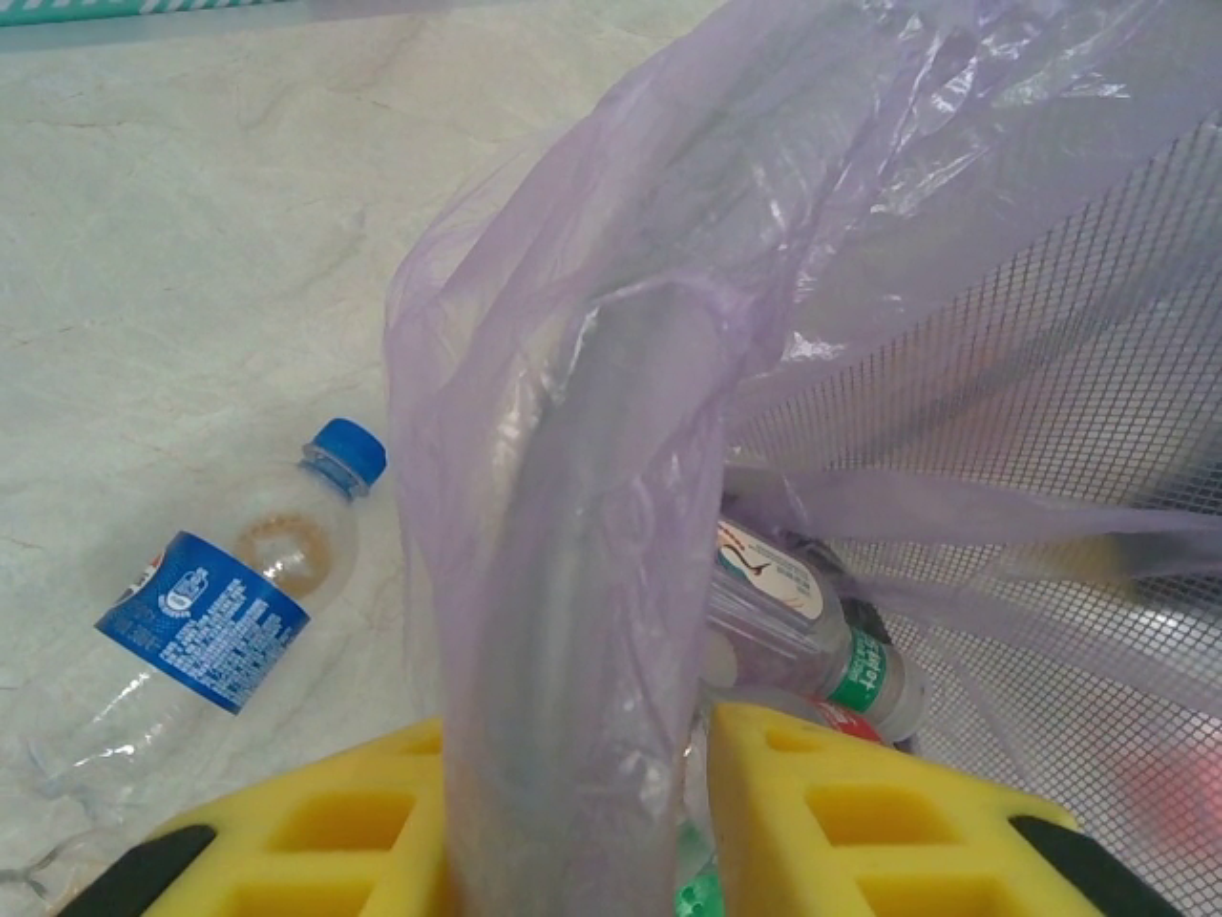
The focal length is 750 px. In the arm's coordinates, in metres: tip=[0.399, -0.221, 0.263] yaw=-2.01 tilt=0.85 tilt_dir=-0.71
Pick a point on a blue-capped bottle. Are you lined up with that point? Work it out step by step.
Blue-capped bottle: pixel (188, 640)
Spot straight below the gripper: (430, 739)
Error right in the image ≈ -0.085 m
Error up in the image ≈ 0.031 m
Image right, in the arm's axes = (cos(yaw), sin(yaw)) = (cos(-2.01), sin(-2.01)) = (-0.425, -0.905)
Image up, in the arm's axes = (-sin(yaw), cos(yaw)) = (0.905, -0.425)
Move = error right * image right + error up * image up = -0.085 * (-0.425, -0.905) + 0.031 * (0.905, -0.425) = (0.064, 0.064) m
Target = tip + move = (0.399, -0.221) + (0.064, 0.064) = (0.463, -0.157) m
Distance to move = sqrt(0.064^2 + 0.064^2) = 0.091 m
Lined up (within 0.02 m)? 0.091 >= 0.02, so no
